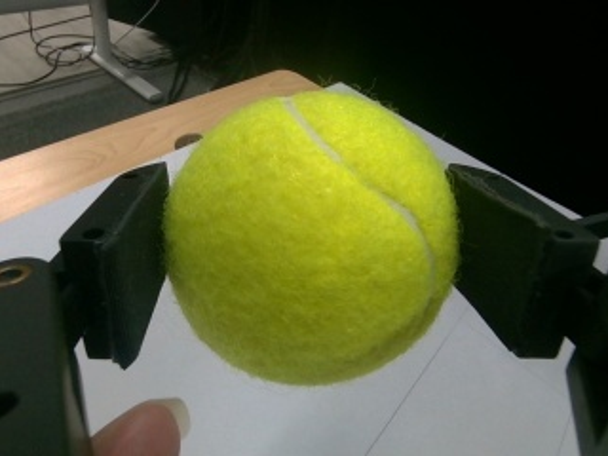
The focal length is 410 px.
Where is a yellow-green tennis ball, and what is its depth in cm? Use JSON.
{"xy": [310, 230], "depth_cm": 6.3}
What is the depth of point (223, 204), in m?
0.068
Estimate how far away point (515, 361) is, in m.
0.310
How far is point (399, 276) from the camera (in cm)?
6.8
